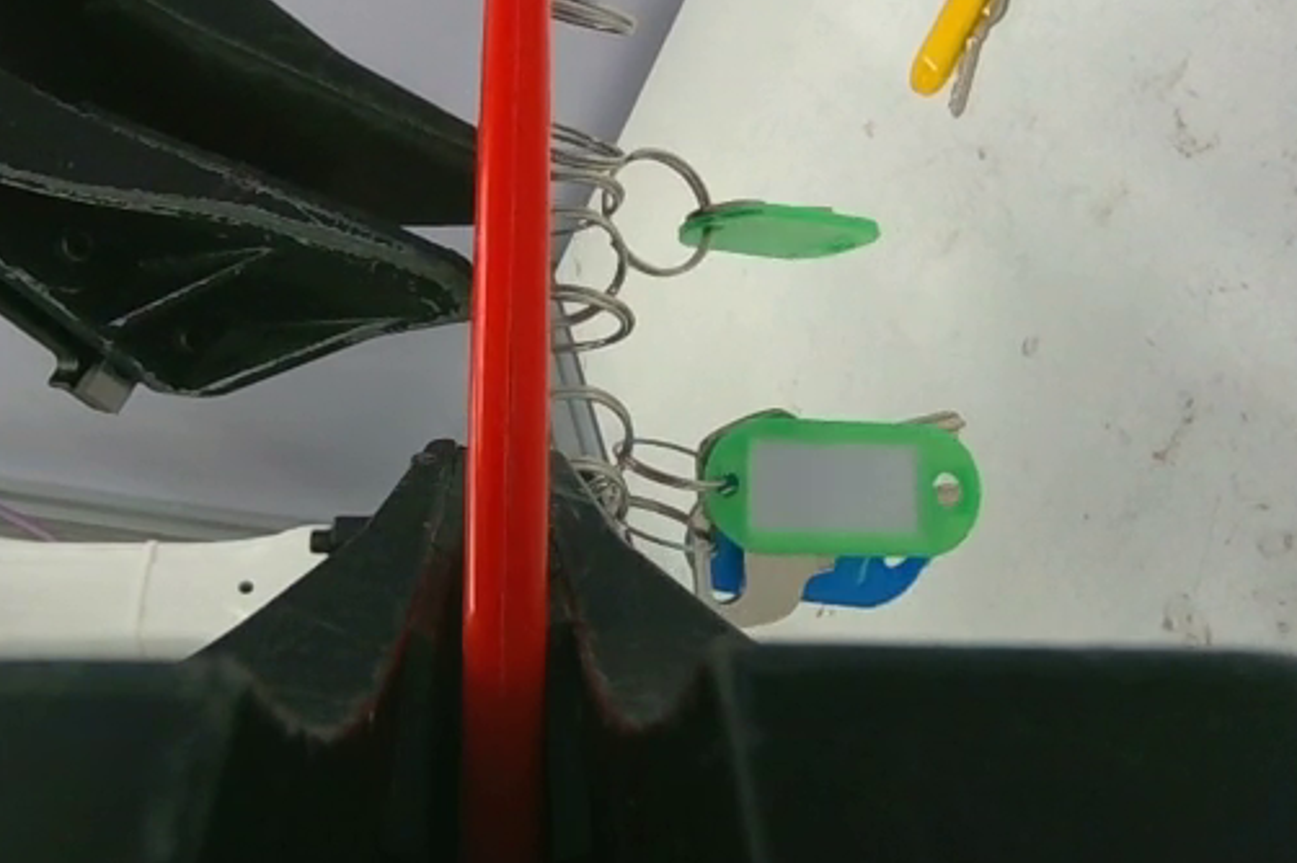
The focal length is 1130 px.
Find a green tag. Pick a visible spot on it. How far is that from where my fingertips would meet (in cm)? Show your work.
Where the fingertips would meet: pixel (493, 462), depth ≈ 14.9 cm
Green tag: pixel (840, 487), depth ≈ 18.4 cm
Ahead = object depth - fingertip depth = 18.4 - 14.9 = 3.5 cm
Right of the fingertips ≈ 5.6 cm
Down from the fingertips ≈ 0.8 cm
Total distance = √(ahead² + right² + down²) = √(3.5² + 5.6² + 0.8²) = 6.7 cm
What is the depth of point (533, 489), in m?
0.088
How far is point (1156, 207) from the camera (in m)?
0.321
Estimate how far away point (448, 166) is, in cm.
19.5
